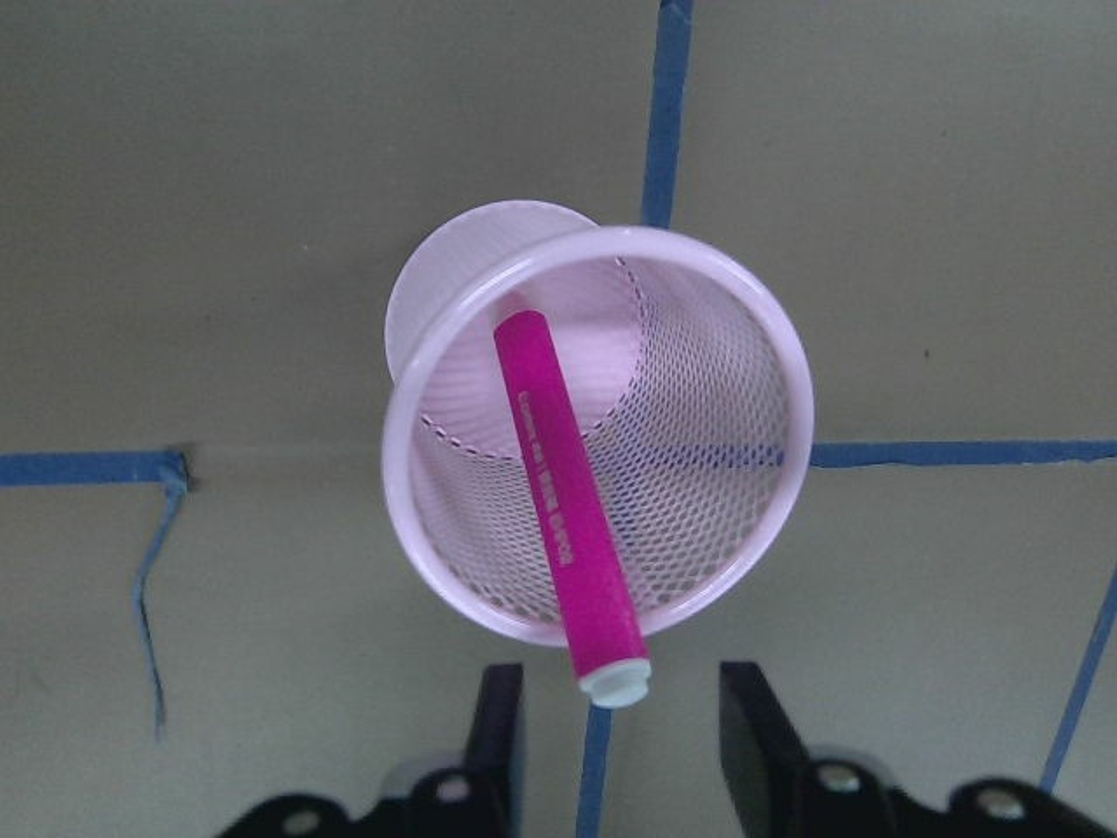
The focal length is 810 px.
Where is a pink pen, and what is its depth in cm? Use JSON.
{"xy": [596, 603], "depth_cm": 16.9}
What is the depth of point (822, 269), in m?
0.271
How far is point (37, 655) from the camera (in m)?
0.249
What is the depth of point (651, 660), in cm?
31.0
